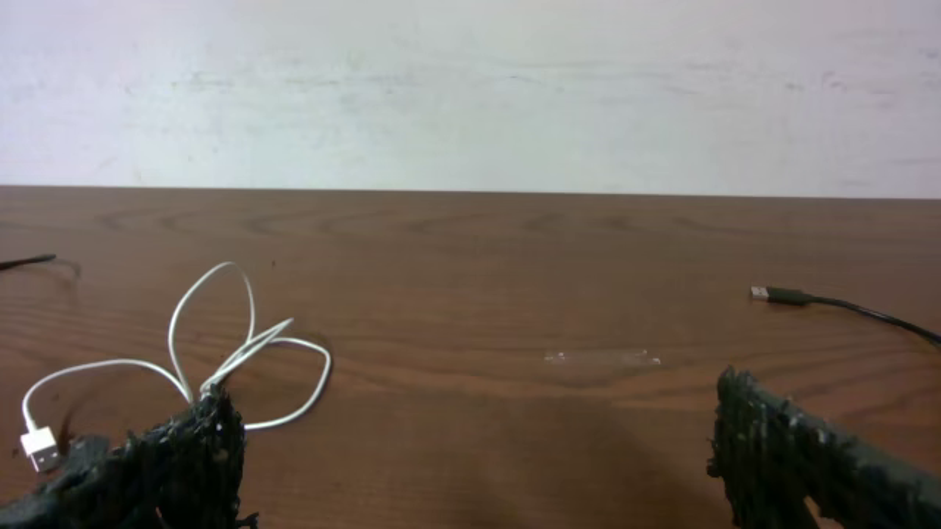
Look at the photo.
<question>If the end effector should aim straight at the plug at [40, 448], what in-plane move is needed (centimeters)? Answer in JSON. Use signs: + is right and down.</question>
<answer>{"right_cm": -25.2, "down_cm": 14.5}</answer>
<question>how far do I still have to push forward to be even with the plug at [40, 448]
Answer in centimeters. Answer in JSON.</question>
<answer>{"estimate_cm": 13.4}</answer>
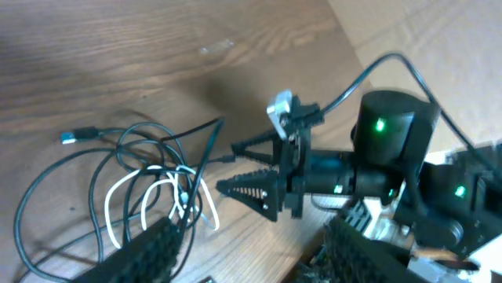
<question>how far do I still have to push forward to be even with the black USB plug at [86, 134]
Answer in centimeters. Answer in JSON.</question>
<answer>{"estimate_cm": 21.9}</answer>
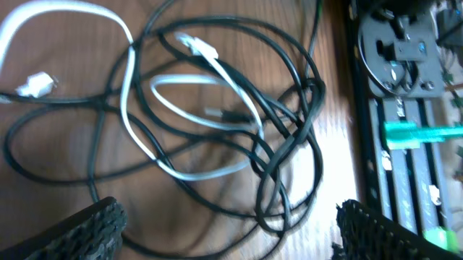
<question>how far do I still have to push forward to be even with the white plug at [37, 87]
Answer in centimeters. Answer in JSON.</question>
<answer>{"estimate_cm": 10.0}</answer>
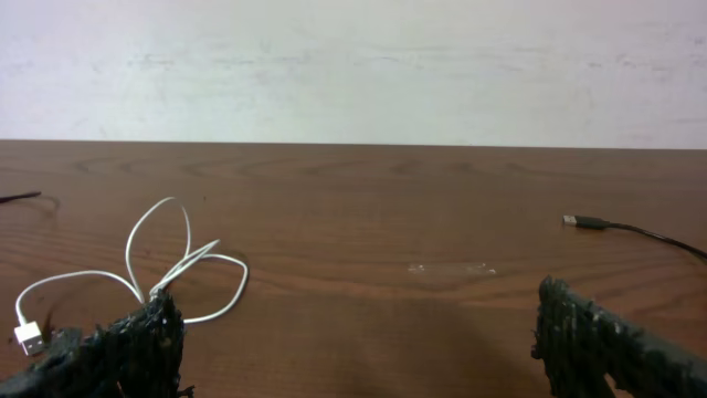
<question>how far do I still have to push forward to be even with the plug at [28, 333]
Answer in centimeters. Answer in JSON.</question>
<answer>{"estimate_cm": 13.7}</answer>
